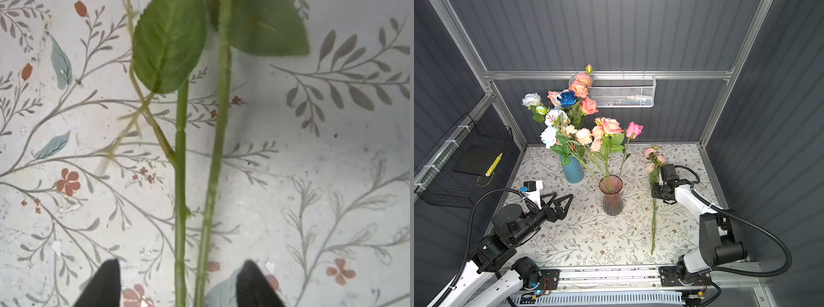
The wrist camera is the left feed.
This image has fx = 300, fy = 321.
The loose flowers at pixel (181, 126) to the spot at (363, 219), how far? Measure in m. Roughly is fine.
0.10 metres
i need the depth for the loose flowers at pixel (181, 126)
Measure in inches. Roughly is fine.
6 inches
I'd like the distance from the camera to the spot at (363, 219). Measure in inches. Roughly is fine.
6 inches
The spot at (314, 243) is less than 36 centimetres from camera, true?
yes
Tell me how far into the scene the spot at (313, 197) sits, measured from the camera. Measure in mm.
156 millimetres
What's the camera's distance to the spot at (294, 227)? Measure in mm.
160 millimetres
